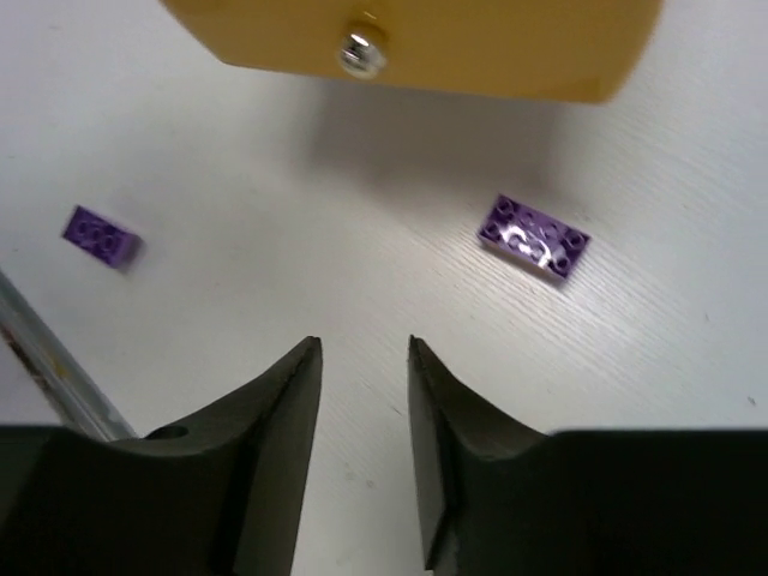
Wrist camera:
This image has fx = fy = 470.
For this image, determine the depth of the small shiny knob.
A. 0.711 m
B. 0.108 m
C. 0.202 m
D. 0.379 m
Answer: C
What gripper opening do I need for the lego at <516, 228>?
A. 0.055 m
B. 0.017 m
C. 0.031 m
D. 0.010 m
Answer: C
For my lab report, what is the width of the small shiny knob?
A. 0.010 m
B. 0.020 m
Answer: B
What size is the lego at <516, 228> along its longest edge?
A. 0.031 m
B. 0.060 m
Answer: B
